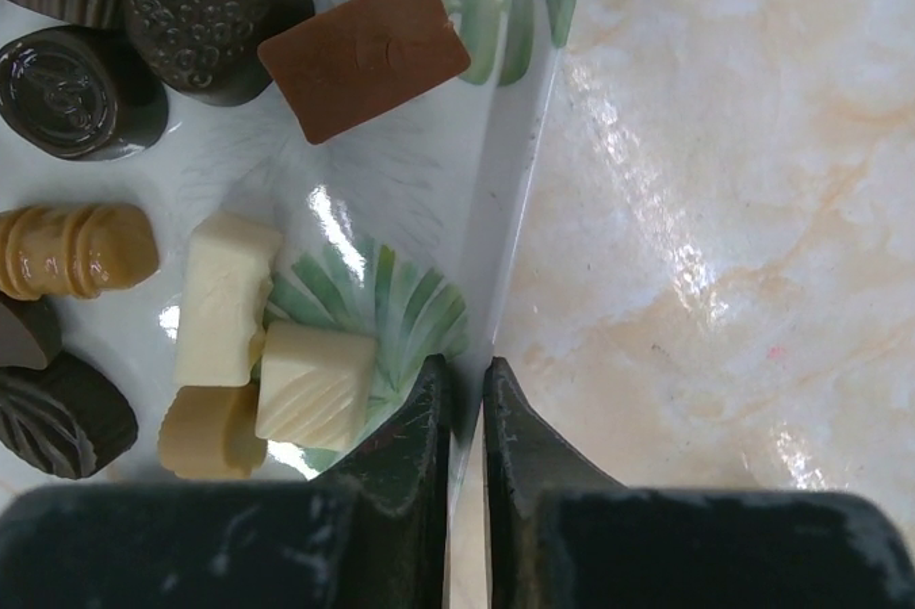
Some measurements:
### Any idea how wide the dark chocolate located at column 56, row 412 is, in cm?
3.3

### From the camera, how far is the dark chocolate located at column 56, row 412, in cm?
14.3

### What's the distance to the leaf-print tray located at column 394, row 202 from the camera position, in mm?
142

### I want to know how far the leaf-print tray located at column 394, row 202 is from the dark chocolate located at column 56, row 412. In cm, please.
9.9

